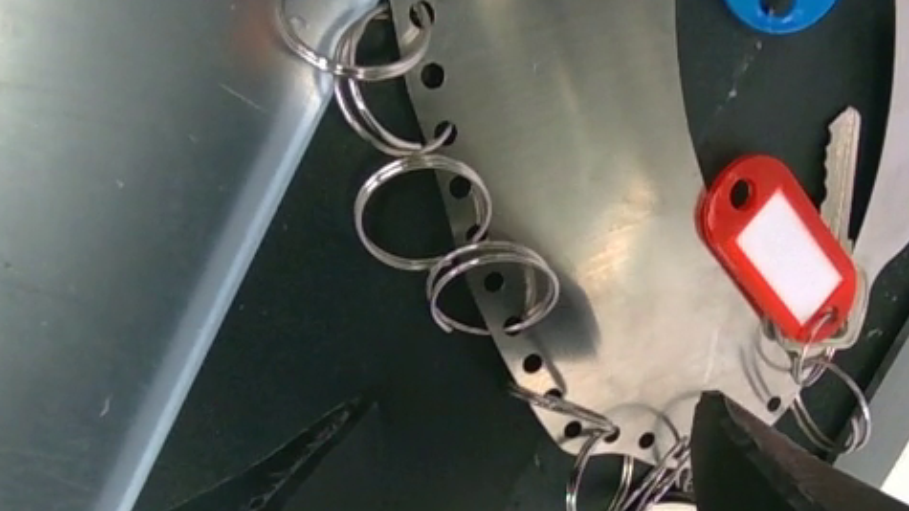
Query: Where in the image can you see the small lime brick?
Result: No small lime brick visible
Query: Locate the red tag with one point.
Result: (775, 247)
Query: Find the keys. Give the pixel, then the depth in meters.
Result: (841, 165), 0.179 m
